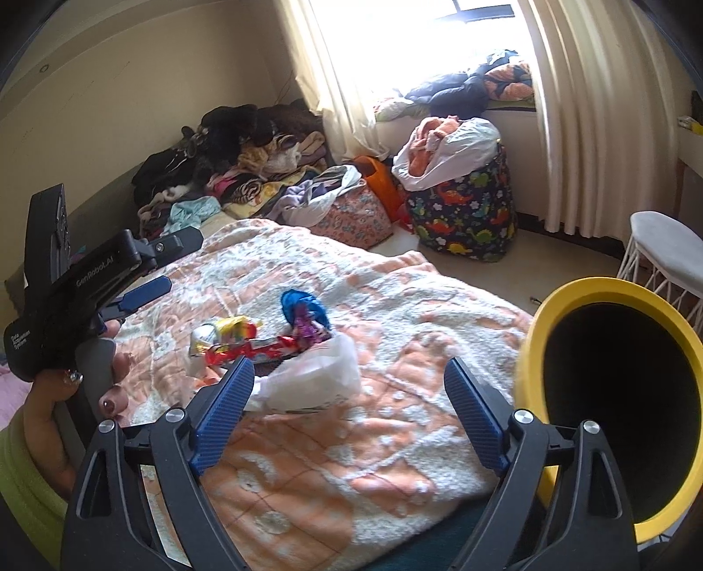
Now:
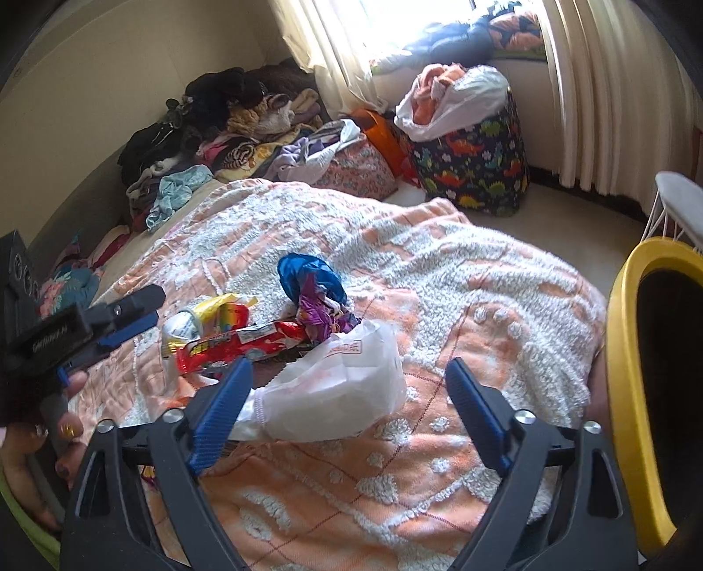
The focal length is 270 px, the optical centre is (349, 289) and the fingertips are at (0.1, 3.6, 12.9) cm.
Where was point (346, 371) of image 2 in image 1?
[321, 360]
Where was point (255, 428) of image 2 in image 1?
[260, 401]
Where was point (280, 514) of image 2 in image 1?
[268, 469]
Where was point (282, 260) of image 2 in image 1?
[284, 294]
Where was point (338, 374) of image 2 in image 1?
[316, 362]
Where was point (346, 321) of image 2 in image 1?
[327, 338]
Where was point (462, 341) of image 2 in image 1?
[409, 357]
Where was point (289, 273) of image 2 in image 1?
[289, 304]
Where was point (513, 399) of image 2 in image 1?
[444, 400]
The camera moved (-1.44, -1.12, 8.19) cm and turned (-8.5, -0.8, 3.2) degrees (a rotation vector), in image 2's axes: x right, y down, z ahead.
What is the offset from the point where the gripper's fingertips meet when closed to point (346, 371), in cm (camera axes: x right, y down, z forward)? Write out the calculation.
Same point in image 1: (321, 360)
Lens distortion: small
With the camera's turn undone = (321, 360) rotated by (8.5, 0.8, -3.2) degrees = (328, 320)
Disparity in y = 320 - 371 = -51 px
Pixels from centre = 320 - 289 = 31 px
Depth = (focal length * move down - pixels from centre * move ahead) / disparity = (270 * (-1.12) - 31 * 8.19) / (-51) = (-302.4 - 253.89) / (-51) = -556.29 / (-51) = 10.9 cm
Right of the camera = (x - centre x) * depth / focal length = (346 - 349) * 10.9 / 270 = -0.1 cm
Down from the camera = (y - centre y) * depth / focal length = (371 - 289) * 10.9 / 270 = 3.3 cm
Offset = (right, down, depth) - fingertips = (-0.1, 3.3, 10.9) - (0.1, 3.6, 12.9) = (-0.2, -0.3, -2.0) cm
Between the fingers? yes
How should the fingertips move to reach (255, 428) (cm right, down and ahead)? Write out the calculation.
Same point in image 1: (260, 401)
Lens distortion: large, but it mostly cancels out here
With the camera's turn undone = (260, 401) rotated by (8.5, 0.8, -3.2) degrees = (273, 360)
Disparity in y = 360 - 428 = -68 px
Pixels from centre = 360 - 289 = 71 px
Depth = (focal length * move down - pixels from centre * move ahead) / disparity = (270 * (-1.12) - 71 * 8.19) / (-68) = (-302.4 - 581.49) / (-68) = -883.89 / (-68) = 13.0 cm
Right of the camera ≈ -5.2 cm
Down from the camera ≈ 7.8 cm
Offset = (right, down, depth) - fingertips = (-5.2, 7.8, 13.0) - (0.1, 3.6, 12.9) = (-5.3, 4.2, 0.1) cm
Between the fingers? no
